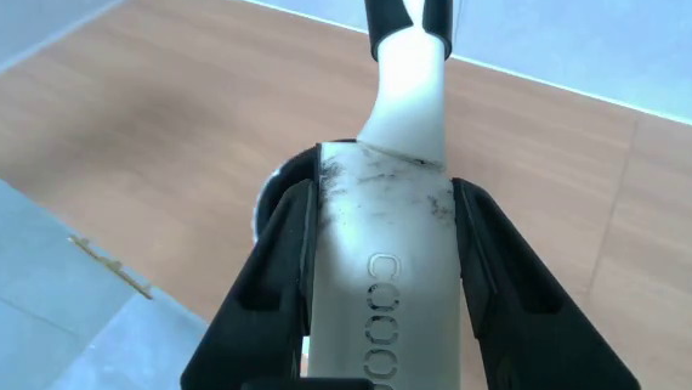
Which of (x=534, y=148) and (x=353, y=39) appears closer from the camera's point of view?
(x=534, y=148)

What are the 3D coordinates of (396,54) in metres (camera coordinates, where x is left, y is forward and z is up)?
(-0.019, 0.150, 0.053)

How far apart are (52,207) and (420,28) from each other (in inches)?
25.45

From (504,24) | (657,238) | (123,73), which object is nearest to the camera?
(657,238)

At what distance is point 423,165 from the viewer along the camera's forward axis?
129 mm

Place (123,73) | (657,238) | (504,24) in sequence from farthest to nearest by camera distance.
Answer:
(123,73)
(504,24)
(657,238)

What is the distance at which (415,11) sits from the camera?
151 mm

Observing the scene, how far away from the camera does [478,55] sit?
0.689 m

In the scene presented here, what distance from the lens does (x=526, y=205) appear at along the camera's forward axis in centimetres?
49.9

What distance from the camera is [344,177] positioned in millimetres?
127

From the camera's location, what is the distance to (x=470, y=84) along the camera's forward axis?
2.177 ft

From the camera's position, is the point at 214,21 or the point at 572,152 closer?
the point at 572,152

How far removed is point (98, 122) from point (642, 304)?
33.71 inches

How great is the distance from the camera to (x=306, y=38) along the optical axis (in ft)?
2.682

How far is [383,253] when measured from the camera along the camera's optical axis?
0.113 m

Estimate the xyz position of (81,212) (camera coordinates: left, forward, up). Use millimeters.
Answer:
(385, 585, -25)

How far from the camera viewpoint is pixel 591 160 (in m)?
0.533

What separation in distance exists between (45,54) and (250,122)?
54.5 cm

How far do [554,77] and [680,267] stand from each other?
34.7 cm

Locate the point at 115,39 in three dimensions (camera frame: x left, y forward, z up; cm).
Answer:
(52.1, 91.2, 35.3)

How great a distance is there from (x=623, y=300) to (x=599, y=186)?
161 millimetres

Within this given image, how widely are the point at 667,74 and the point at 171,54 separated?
2.882 feet
